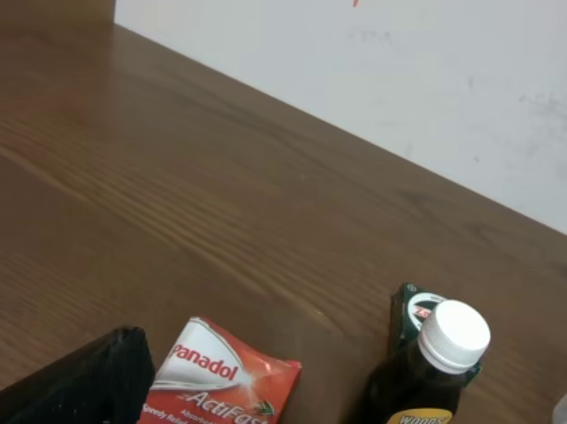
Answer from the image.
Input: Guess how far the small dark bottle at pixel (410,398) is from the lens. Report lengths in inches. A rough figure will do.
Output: The small dark bottle at pixel (410,398) has a depth from the camera of 8 inches.
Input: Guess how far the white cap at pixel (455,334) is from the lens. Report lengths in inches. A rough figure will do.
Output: The white cap at pixel (455,334) has a depth from the camera of 8 inches.
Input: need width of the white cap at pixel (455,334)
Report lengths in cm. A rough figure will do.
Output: A grasp on the white cap at pixel (455,334) requires a jaw opening of about 3 centimetres.
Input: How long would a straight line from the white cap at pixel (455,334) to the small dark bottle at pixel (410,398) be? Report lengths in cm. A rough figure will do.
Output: From the white cap at pixel (455,334) to the small dark bottle at pixel (410,398) it is 4 centimetres.
